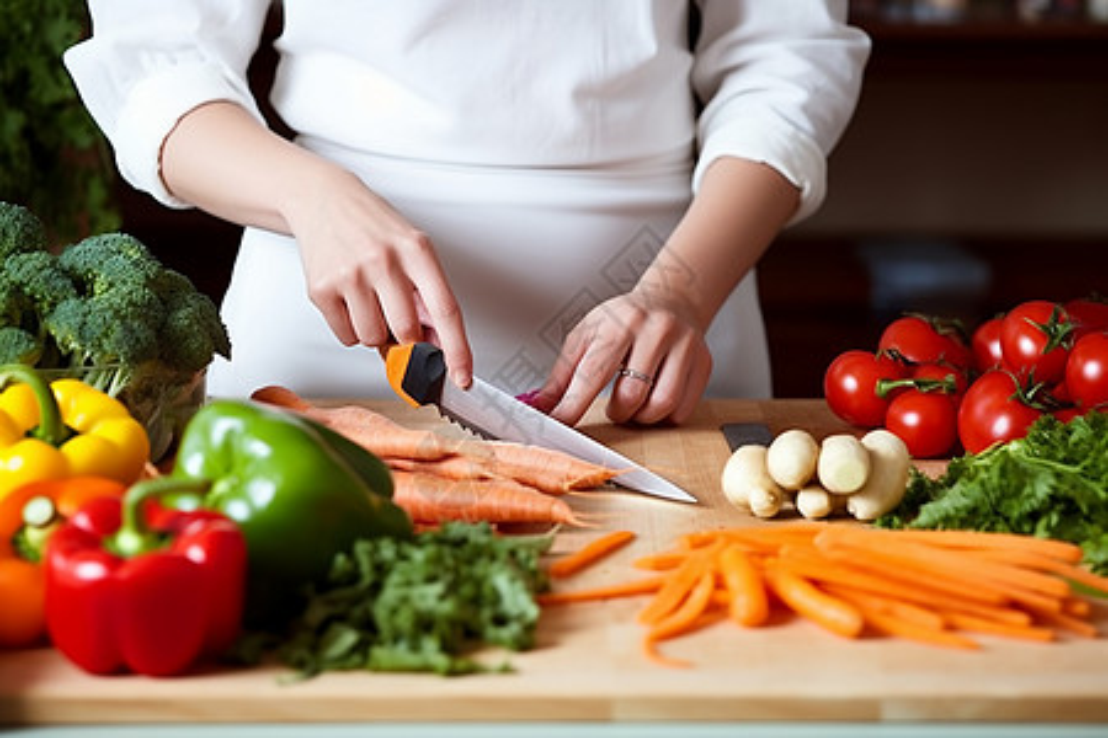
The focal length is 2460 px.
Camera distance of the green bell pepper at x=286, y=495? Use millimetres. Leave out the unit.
1098

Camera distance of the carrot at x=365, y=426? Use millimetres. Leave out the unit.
1365

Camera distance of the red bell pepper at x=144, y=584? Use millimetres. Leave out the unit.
1038

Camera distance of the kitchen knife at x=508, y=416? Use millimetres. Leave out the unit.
1382

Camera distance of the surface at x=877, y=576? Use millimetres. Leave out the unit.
1133

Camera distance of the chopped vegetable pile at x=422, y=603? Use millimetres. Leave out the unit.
1067

